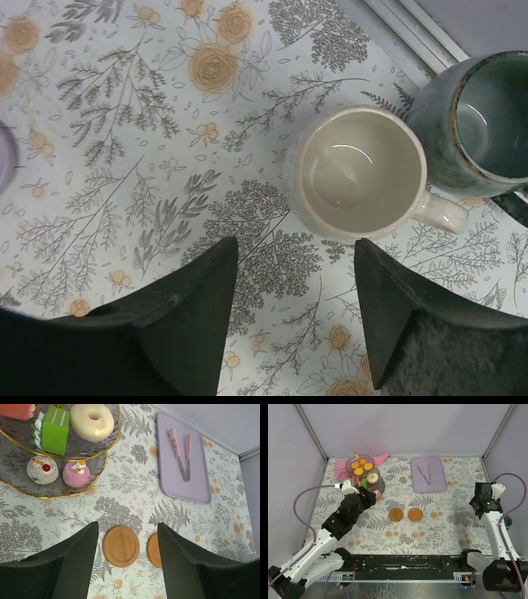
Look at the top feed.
The gap from the gripper tips to the grey-green mug at (505, 115) is around 217 mm.
Projected onto the approach axis, the distance from the fingertips to the cream mug at (360, 176) comes to 122 mm.
To center on the cream mug at (360, 176), the arm must translate right.
